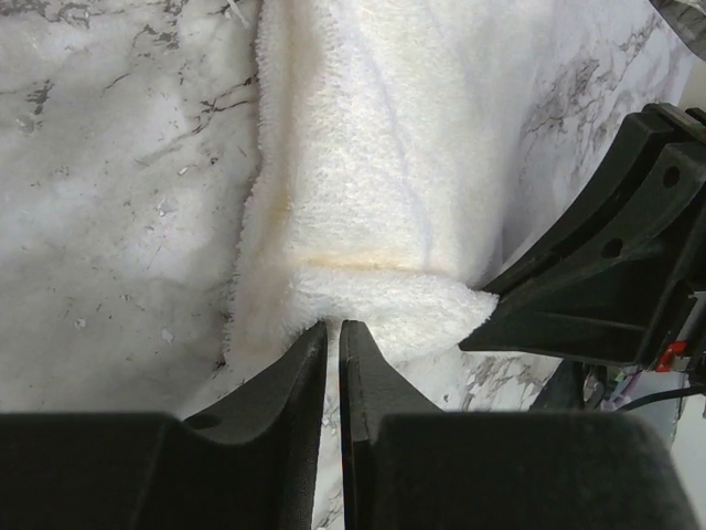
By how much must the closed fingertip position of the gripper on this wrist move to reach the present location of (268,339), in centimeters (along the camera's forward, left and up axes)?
(0.0, 2.0, -0.3)

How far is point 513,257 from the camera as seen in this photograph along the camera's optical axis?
11.11 inches

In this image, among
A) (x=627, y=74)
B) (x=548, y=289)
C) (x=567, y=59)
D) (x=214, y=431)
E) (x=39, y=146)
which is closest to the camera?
(x=214, y=431)

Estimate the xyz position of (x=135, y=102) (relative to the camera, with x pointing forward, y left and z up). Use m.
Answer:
(0.120, 0.055, 0.041)

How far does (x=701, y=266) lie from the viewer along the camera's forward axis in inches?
7.10

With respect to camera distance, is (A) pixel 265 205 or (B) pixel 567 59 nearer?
(A) pixel 265 205

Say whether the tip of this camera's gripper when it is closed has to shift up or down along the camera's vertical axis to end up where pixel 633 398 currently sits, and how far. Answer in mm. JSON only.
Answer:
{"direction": "down", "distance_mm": 124}

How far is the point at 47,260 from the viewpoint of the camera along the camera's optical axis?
113 mm

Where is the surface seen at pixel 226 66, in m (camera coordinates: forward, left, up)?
(0.136, 0.036, 0.056)

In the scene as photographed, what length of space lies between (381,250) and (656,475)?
142 mm

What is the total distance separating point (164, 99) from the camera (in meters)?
0.13

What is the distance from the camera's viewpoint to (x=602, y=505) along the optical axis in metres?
0.03

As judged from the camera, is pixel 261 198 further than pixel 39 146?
Yes

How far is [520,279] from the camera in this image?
216mm

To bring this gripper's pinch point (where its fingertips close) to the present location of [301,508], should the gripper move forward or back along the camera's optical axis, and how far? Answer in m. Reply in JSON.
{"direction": "back", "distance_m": 0.065}

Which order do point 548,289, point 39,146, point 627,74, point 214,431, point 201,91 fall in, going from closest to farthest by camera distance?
1. point 214,431
2. point 39,146
3. point 201,91
4. point 548,289
5. point 627,74

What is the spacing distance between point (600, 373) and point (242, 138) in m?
0.41

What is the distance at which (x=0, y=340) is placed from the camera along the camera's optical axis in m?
0.11

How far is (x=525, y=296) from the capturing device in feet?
0.69

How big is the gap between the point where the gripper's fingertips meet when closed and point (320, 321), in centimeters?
0.5

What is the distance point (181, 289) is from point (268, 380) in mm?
57

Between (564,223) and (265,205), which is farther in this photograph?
(564,223)

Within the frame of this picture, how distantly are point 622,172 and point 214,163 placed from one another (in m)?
0.16

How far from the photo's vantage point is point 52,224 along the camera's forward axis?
11.2 centimetres

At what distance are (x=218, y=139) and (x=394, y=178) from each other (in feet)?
0.20

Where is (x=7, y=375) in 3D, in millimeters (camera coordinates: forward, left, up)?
(111, 81, -26)
